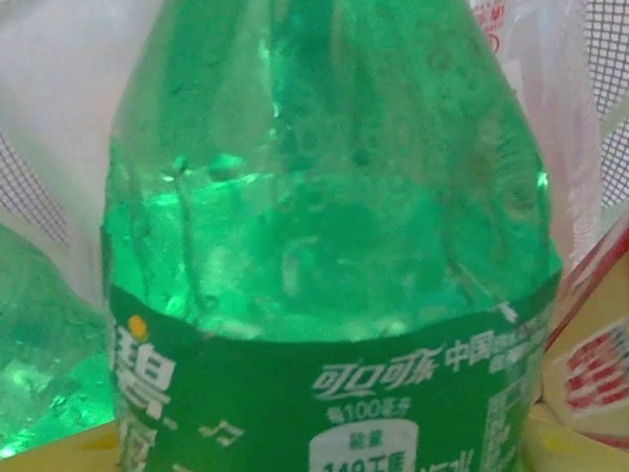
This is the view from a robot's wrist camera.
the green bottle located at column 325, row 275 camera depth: 0.056 meters.
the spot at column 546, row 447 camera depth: 0.077 meters.
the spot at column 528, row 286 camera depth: 0.062 meters.
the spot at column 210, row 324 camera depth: 0.054 meters.
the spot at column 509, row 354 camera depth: 0.061 meters.
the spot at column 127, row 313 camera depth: 0.059 meters.
